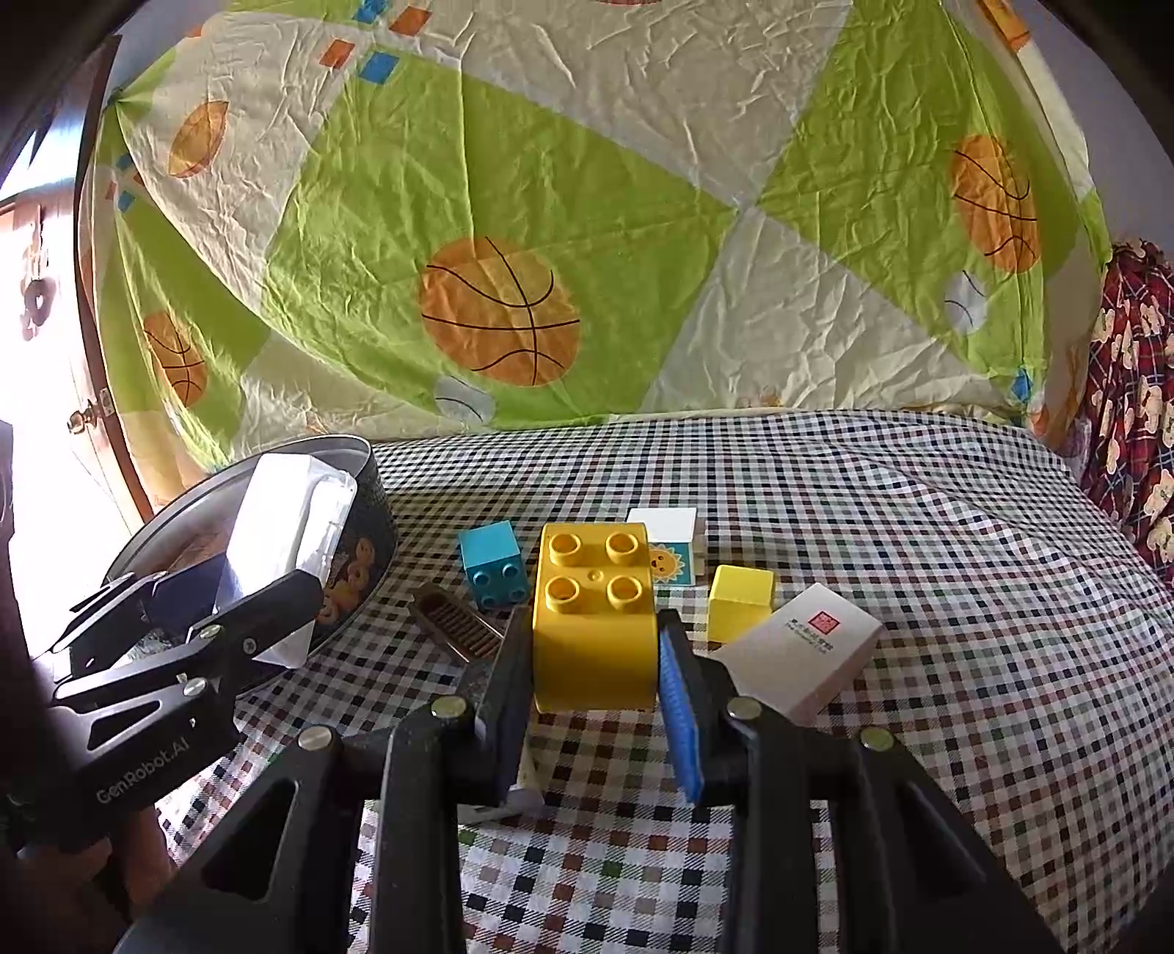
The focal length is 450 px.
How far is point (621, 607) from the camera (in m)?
0.111
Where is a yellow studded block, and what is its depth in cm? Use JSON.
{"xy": [595, 624], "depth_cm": 10.9}
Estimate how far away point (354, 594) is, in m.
0.243
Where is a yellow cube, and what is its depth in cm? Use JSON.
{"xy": [739, 601], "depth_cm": 18.8}
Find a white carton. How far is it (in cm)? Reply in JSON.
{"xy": [804, 654], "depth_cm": 15.8}
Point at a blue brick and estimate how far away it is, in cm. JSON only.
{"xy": [494, 561], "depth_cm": 23.0}
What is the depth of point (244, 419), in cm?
47.9
